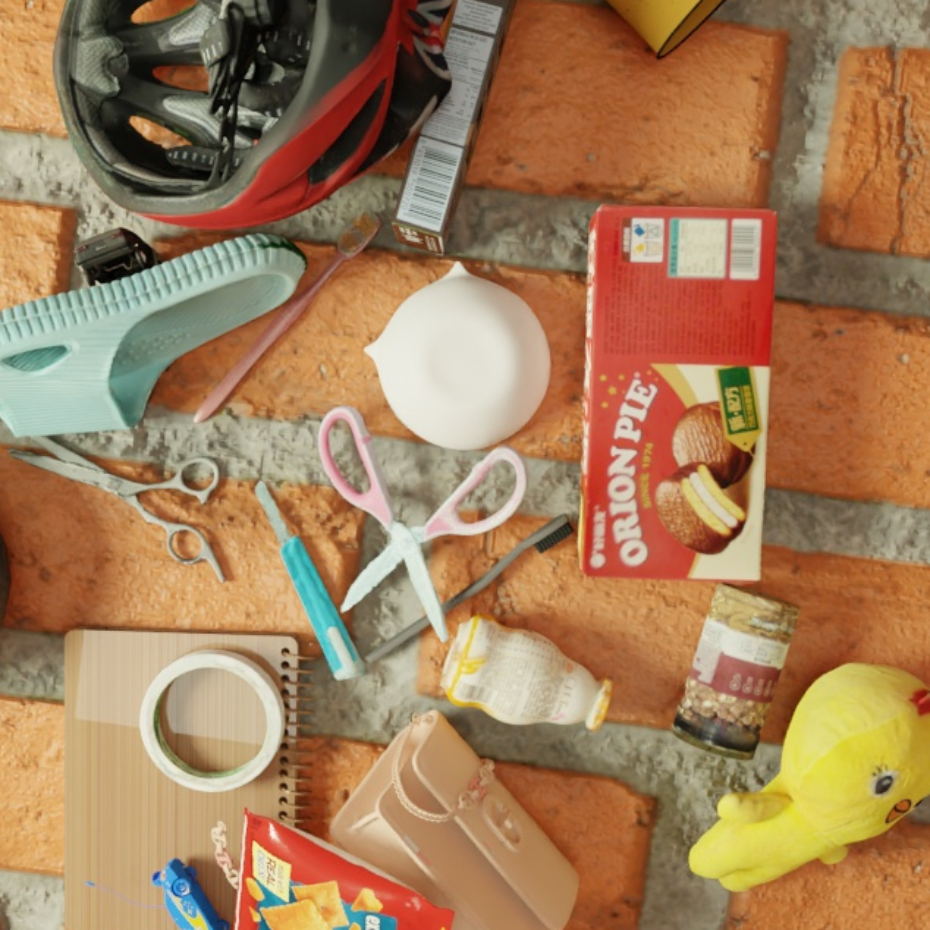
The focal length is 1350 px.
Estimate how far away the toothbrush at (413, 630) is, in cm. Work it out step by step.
Opposite edges: (366, 655), (577, 518)
Physical span parallel to the image plane ≈ 16.9 cm
Span in the image = √((577 − 366)² + (655 − 518)²) = 252 px
Distance from the camera = focal length × physical span ÷ span in the image = 1350 × 16.9 ÷ 252 = 90.5 cm
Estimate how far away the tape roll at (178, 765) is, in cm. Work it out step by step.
Opposite edges: (138, 721), (286, 721)
Physical span parallel to the image plane ≈ 9.8 cm
Span in the image = 286 − 138 = 148 px
Distance from the camera = focal length × physical span ÷ span in the image = 1350 × 9.8 ÷ 148 = 89.4 cm
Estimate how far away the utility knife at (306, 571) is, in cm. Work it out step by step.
Opposite edges: (257, 482), (352, 678)
Physical span parallel to the image plane ≈ 14.8 cm
Span in the image = √((352 − 257)² + (678 − 482)²) = 218 px
Distance from the camera = focal length × physical span ÷ span in the image = 1350 × 14.8 ÷ 218 = 91.7 cm
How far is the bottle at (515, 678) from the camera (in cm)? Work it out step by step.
Opposite edges: (447, 654), (609, 706)
Physical span parallel to the image plane ≈ 11.2 cm
Span in the image = √((609 − 447)² + (706 − 654)²) = 170 px
Distance from the camera = focal length × physical span ÷ span in the image = 1350 × 11.2 ÷ 170 = 88.9 cm
